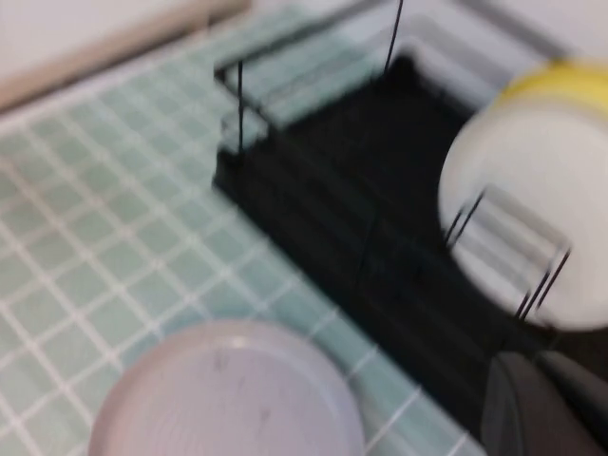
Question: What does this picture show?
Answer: A blurry view of a pale plate on a green tiled surface beside a black dish rack holding white and yellow dishware.

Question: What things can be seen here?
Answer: Plates, a black dish rack, a green tiled surface, part of a dark gripper

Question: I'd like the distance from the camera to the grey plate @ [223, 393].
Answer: The image puts the grey plate @ [223, 393] at a depth of 0.454 meters.

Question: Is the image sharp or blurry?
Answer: Blurry throughout

